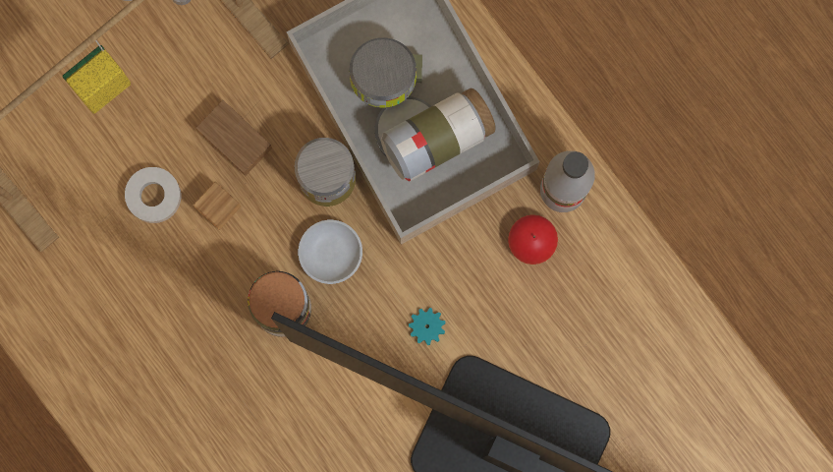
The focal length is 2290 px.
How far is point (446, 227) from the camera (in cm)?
294.8
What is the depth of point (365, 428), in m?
2.919
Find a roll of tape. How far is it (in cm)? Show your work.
Position in the image: (148, 179)
Edge pixels: (125, 195), (180, 195)
Size in the image = 180 - 125 = 55 px
Actual size ≈ 7.0 cm
Depth = focal length · actual size / size in the image = 2290 · 7.0 / 55 = 291.5 cm
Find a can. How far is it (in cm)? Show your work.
Position in the image: (325, 171)
Edge pixels: (295, 172), (355, 172)
Size in the image = 355 - 295 = 60 px
Actual size ≈ 7.4 cm
Depth = focal length · actual size / size in the image = 2290 · 7.4 / 60 = 282.4 cm
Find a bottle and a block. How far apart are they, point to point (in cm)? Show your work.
Bottle: at (567, 181), depth ≈ 277.2 cm
Block: at (234, 138), depth ≈ 292.8 cm
Offset across the image ≈ 42.0 cm
Depth offset = 292.8 - 277.2 = 15.6 cm
Distance = √(offset across the image² + depth offset²) = √(42.0² + 15.6²) = 44.8 cm
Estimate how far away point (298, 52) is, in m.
2.897
